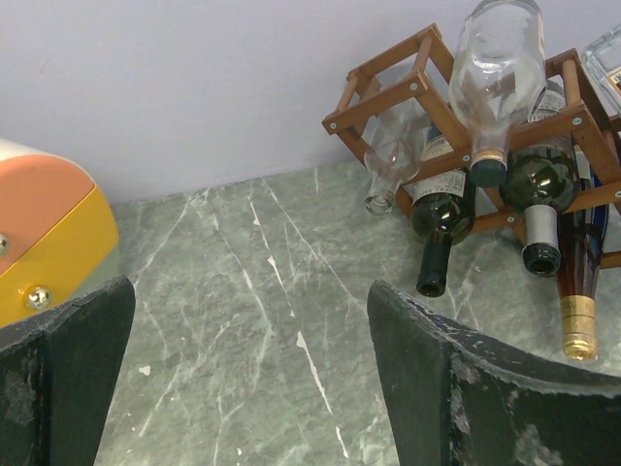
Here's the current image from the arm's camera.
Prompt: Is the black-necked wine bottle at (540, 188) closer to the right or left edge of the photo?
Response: right

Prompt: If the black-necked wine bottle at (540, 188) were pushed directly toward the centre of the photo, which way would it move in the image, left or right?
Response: left

